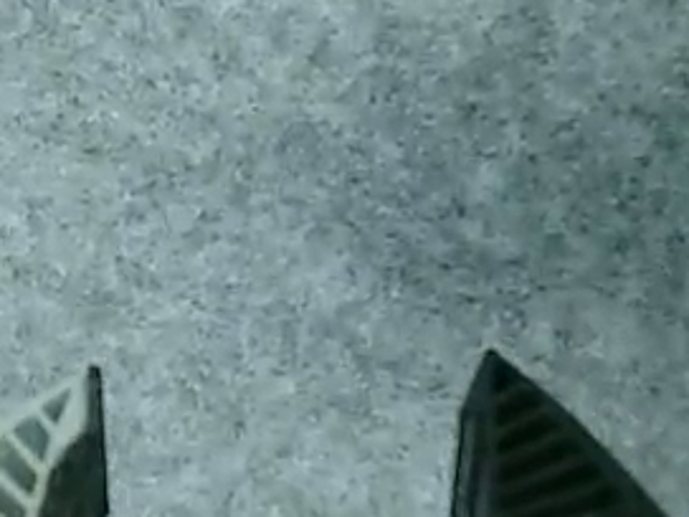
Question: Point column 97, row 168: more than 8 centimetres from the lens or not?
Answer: Yes.

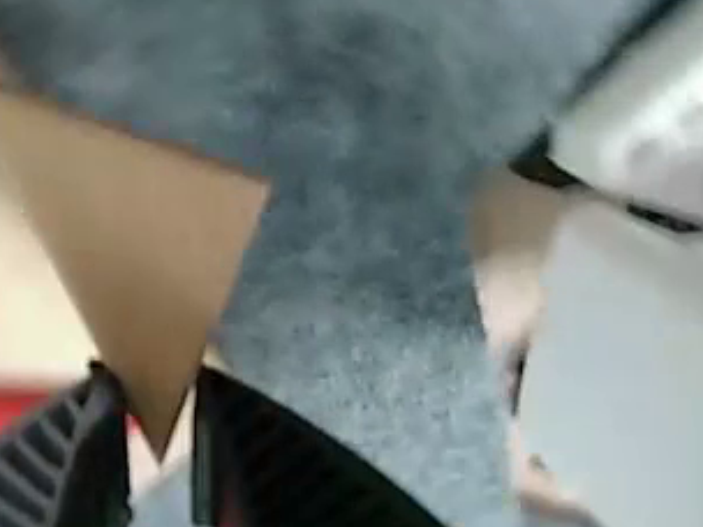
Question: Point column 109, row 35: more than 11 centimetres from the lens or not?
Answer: Yes.

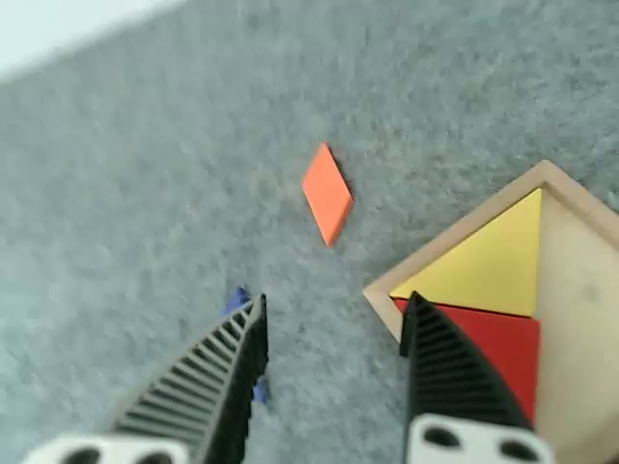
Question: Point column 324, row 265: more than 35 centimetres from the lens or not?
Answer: No.

